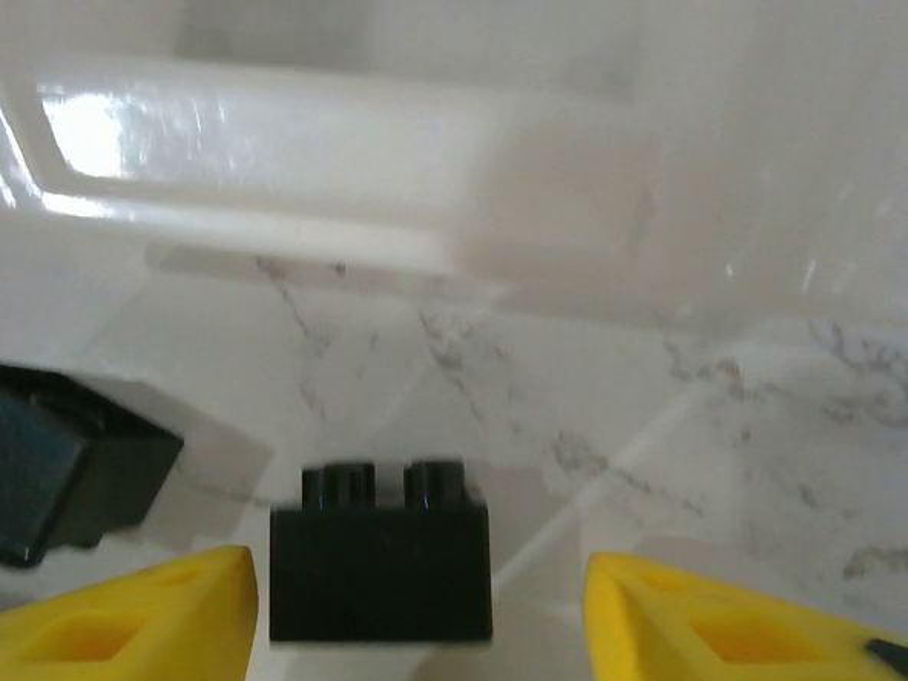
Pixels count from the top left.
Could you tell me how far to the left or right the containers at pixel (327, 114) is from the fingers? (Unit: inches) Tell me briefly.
Roughly 0.5 in left.
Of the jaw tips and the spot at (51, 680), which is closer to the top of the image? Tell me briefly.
The jaw tips are closer to the top edge than the spot at (51, 680).
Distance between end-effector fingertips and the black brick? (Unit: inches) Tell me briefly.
About 0.5 in.
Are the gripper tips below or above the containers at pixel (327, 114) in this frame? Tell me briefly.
In the frame, the gripper tips are below the containers at pixel (327, 114).
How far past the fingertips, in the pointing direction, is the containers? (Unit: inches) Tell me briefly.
0.7 in.
